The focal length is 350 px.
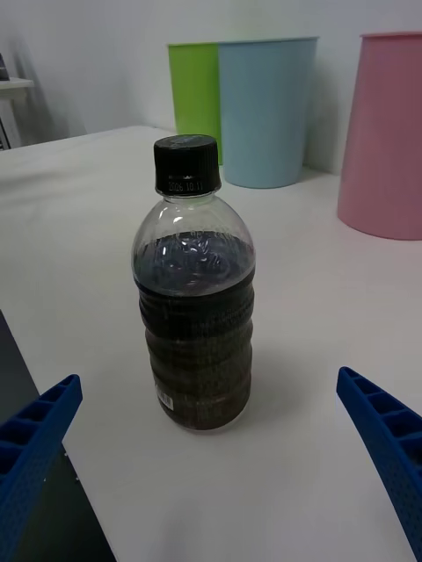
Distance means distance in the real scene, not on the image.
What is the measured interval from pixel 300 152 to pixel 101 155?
49.6 cm

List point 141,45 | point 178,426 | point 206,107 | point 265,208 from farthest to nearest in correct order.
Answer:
point 141,45 → point 206,107 → point 265,208 → point 178,426

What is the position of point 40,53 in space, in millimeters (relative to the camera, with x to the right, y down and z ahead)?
(-758, -1051, 1553)

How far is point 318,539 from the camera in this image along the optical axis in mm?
179

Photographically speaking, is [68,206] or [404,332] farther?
[68,206]

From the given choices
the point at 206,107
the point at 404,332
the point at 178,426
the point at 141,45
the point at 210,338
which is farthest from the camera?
the point at 141,45

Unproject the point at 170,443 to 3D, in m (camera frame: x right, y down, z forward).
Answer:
(-0.025, 0.106, 0.228)

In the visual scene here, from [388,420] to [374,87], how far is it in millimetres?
396

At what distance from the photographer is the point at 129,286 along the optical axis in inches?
14.92

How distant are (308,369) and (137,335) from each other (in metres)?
0.151

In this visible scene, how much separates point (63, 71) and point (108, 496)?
1690 mm

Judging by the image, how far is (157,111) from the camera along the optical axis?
40.42 inches

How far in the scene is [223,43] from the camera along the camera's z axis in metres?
0.510

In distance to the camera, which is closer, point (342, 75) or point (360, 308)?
point (360, 308)

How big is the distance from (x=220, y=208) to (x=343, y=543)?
185mm

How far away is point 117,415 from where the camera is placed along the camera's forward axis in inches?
9.73

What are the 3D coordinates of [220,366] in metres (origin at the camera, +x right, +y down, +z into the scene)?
(0.007, 0.048, 0.198)

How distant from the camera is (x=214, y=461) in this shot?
217mm

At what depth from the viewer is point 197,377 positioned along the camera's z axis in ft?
0.653

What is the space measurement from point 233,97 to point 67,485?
550 millimetres

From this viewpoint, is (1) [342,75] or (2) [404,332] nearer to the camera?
(2) [404,332]

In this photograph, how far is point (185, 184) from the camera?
6.11 inches

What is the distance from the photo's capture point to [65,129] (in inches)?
66.30
